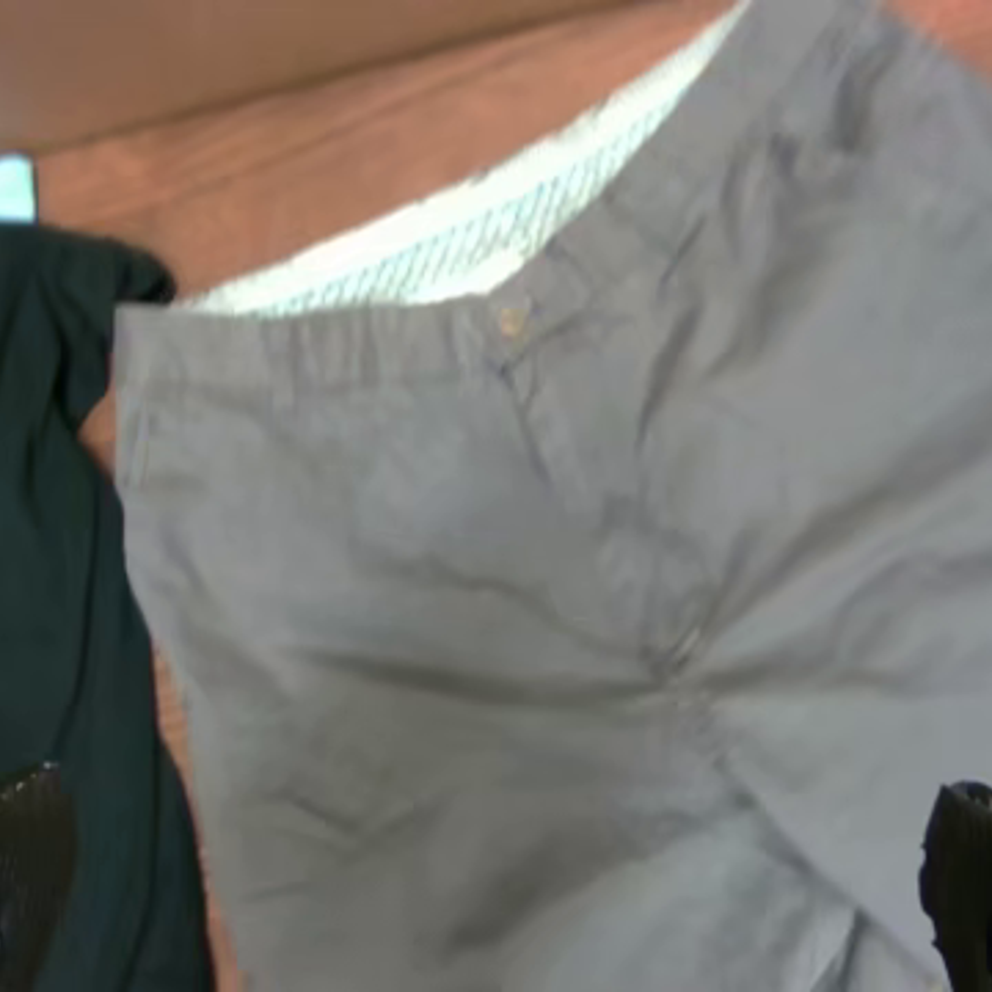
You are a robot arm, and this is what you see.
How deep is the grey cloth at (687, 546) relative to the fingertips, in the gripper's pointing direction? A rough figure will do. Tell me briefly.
The grey cloth is 0.31m ahead.
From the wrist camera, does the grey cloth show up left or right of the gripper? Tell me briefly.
I'm going with right.
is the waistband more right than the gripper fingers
Nope
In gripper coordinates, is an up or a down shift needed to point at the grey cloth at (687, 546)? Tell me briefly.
It's down in the gripper's frame.
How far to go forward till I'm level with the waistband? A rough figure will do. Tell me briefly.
0.38m.
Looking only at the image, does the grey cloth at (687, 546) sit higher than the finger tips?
Yep.
